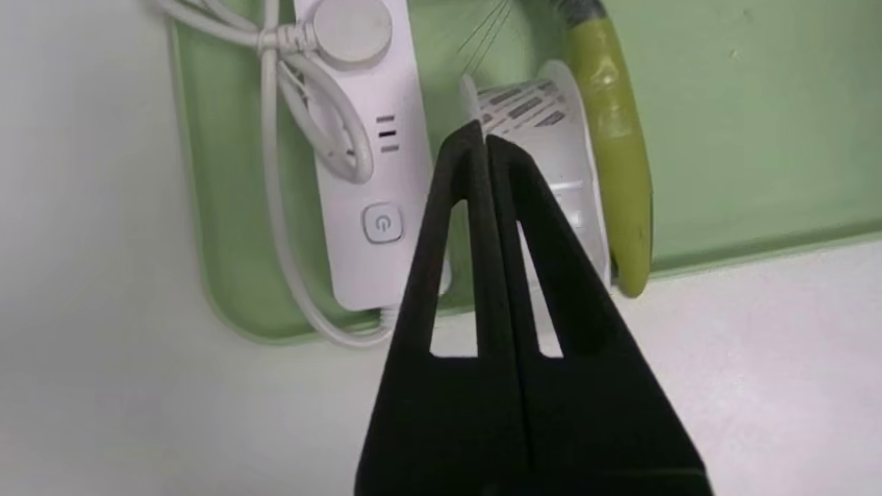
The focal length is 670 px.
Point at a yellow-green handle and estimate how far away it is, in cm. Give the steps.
Pixel: (597, 63)
Endpoints: (587, 21), (646, 281)
Span in pixels = sqrt((646 - 587)^2 + (281 - 21)^2) = 267 px
Physical span ≈ 11.0 cm
Depth = focal length * physical span / span in pixels = 670 * 11.0 / 267 = 27.6 cm
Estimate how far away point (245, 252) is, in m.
0.31
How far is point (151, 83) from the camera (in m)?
0.32
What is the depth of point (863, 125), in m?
0.31
